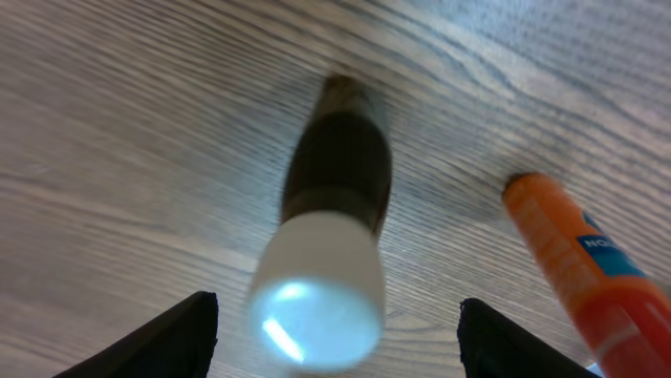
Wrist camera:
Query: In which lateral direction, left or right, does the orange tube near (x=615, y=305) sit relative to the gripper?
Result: Right.
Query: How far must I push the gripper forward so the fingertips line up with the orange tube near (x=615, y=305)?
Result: 0.006 m.
